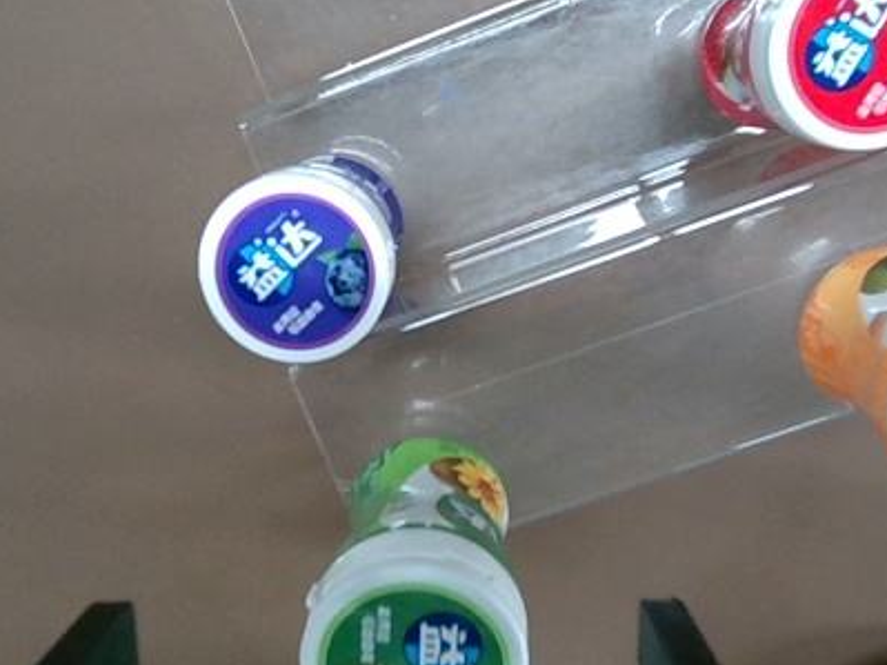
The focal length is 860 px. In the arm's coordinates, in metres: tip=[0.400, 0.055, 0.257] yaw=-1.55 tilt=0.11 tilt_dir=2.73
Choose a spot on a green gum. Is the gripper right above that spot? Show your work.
Green gum: at (419, 606)
Where the gripper would land: (457, 299)
Error right in the picture: about 0.001 m
Error up in the picture: about -0.023 m
Picture right, in the arm's axes = (cos(yaw), sin(yaw)) = (cos(-1.55), sin(-1.55)) = (0.021, -1.000)
Picture up, in the arm's axes = (-sin(yaw), cos(yaw)) = (1.000, 0.021)
Move = error right * picture right + error up * picture up = 0.001 * (0.021, -1.000) + (-0.023) * (1.000, 0.021) = (-0.023, -0.001) m
Target = tip + move = (0.400, 0.055) + (-0.023, -0.001) = (0.377, 0.054) m
Length of the move = sqrt((-0.023)^2 + (-0.001)^2) = 0.023 m
Lined up (within 0.02 m)? 0.023 >= 0.02, so no
